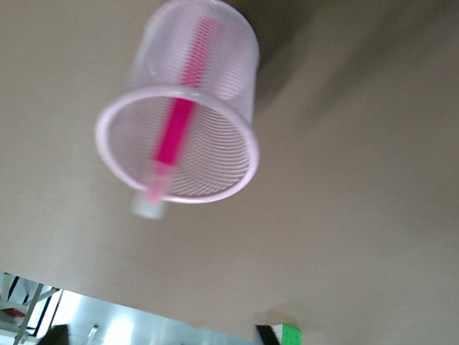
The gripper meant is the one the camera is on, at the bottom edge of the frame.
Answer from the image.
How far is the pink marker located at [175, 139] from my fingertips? 4 inches
